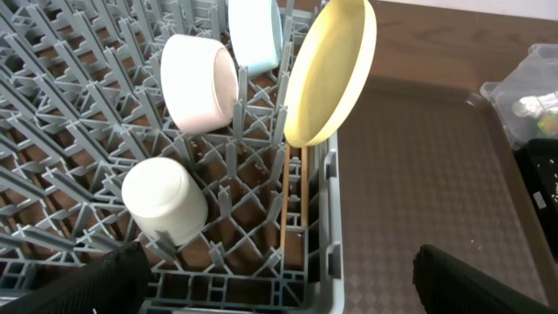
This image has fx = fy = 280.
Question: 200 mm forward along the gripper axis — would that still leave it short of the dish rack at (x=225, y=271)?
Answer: no

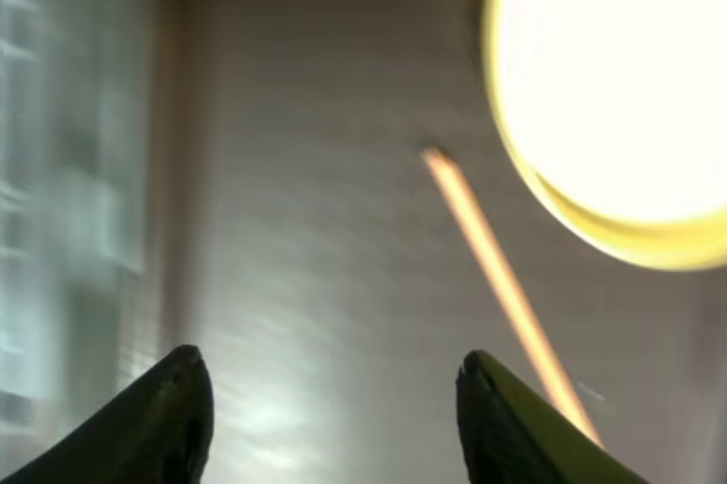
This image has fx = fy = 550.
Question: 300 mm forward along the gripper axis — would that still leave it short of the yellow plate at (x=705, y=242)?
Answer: no

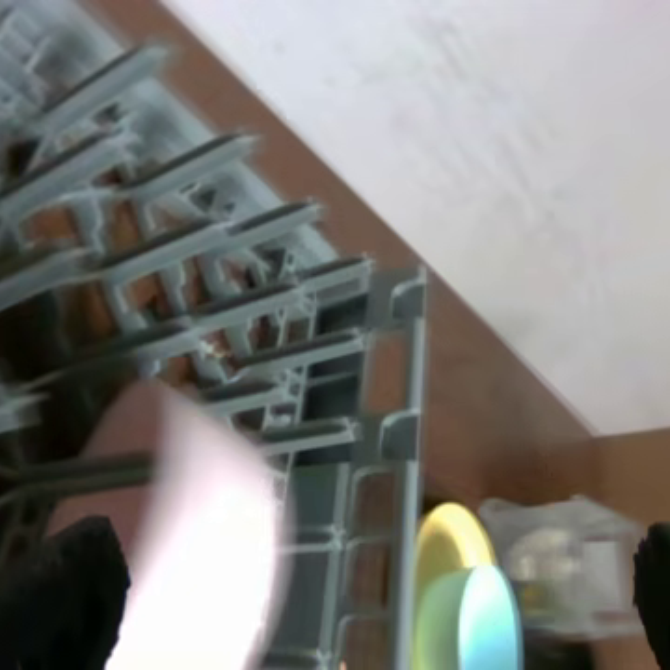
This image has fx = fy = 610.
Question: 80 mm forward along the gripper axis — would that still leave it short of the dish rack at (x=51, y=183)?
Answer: yes

